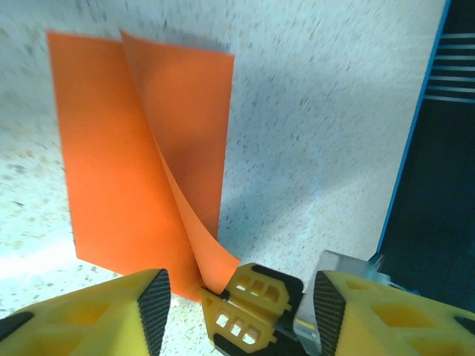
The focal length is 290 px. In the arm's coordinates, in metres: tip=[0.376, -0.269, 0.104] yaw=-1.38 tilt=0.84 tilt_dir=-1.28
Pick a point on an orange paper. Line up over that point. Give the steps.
Orange paper: pixel (142, 105)
Spot straight below the gripper: (112, 197)
Error right in the image ≈ 0.024 m
Error up in the image ≈ 0.044 m
Image right, in the arm's axes = (cos(yaw), sin(yaw)) = (cos(-1.38), sin(-1.38)) = (0.190, -0.982)
Image up, in the arm's axes = (-sin(yaw), cos(yaw)) = (0.982, 0.190)
Move = error right · image right + error up · image up = 0.024 · (0.190, -0.982) + 0.044 · (0.982, 0.190) = (0.048, -0.015) m
Goal = tip + move = (0.376, -0.269) + (0.048, -0.015) = (0.424, -0.284) m
Distance to move = √(0.048² + (-0.015)²) = 0.050 m
Lined up before the move (within 0.02 m)? 0.050 ≥ 0.02, so no
